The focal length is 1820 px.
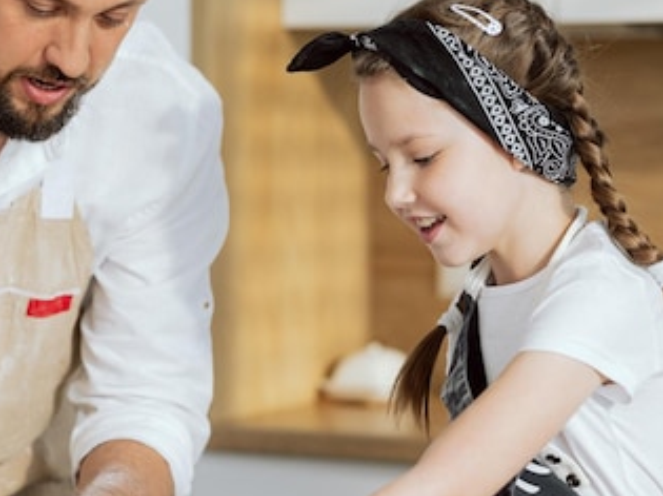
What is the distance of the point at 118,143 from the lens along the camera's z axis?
1.78m

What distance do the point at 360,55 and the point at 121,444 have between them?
1.64 feet

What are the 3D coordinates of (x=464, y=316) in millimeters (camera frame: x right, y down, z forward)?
(112, 58, 1558)

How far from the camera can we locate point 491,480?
1.32 meters

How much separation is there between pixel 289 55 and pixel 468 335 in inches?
59.6

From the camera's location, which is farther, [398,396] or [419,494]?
[398,396]

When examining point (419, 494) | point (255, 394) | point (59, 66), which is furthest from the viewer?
point (255, 394)

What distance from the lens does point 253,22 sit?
2.87 m

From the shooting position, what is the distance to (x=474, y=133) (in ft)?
4.79

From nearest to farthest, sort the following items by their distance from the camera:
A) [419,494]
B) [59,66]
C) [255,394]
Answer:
[419,494] < [59,66] < [255,394]

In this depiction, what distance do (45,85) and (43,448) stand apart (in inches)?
18.0

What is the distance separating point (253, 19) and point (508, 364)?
5.05 feet

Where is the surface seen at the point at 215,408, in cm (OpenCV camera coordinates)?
(-18, 25, 283)

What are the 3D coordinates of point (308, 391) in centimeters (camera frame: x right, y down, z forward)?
(-4, 24, 310)

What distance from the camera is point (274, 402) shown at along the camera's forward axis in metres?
2.97

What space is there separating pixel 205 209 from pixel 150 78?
151 millimetres

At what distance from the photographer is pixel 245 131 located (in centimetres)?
286

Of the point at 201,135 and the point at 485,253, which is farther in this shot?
the point at 201,135

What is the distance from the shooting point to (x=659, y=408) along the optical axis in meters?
1.45

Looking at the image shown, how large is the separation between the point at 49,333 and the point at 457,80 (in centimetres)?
57

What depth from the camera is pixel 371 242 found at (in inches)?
130

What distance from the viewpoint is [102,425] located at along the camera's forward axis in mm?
1790

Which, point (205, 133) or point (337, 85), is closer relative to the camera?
point (205, 133)
